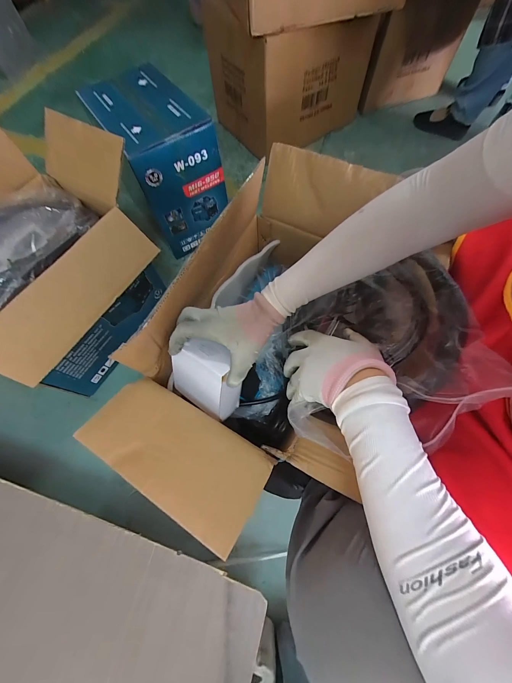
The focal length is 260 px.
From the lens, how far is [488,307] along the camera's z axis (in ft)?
1.069

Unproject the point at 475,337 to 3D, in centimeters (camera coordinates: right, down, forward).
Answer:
(21.2, -0.3, 24.8)

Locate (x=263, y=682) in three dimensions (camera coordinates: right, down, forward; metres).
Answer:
(0.012, 0.534, 0.402)

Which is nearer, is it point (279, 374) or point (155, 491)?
point (155, 491)

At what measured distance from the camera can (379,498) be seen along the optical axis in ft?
0.658

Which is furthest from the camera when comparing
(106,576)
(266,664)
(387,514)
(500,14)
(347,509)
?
(500,14)

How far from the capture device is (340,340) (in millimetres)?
316

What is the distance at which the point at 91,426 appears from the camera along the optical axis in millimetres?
319

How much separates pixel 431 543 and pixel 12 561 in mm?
703

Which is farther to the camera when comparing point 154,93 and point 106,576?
point 154,93

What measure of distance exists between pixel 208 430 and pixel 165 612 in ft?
1.205

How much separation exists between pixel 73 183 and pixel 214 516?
0.714 metres

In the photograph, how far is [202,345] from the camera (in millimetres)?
376

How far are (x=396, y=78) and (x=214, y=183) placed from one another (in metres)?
0.961

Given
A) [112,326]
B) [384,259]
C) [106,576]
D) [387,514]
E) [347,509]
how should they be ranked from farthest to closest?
[112,326]
[106,576]
[384,259]
[347,509]
[387,514]

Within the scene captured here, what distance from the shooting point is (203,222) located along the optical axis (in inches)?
34.47

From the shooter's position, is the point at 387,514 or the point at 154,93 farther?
the point at 154,93

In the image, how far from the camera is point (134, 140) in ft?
2.120

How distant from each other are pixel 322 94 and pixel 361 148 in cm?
36.2

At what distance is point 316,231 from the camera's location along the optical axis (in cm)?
49.1

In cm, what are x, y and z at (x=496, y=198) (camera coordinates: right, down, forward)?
(20.7, -12.3, 22.2)

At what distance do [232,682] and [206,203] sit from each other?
105.7 cm

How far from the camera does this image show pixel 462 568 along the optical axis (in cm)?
16.6
